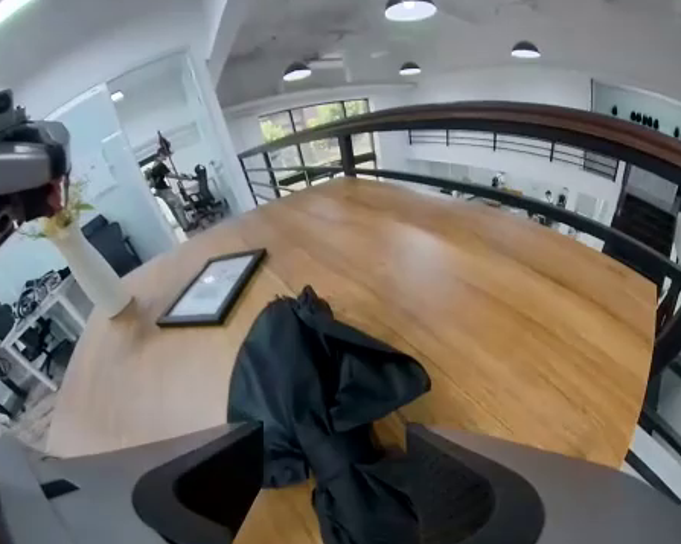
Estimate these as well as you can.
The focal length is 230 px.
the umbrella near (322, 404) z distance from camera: 129 millimeters
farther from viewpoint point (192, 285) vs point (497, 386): point (192, 285)
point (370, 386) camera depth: 135 millimeters
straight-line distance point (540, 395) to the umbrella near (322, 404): 198 millimeters
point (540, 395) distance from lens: 151 millimeters
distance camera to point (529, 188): 4707 millimeters
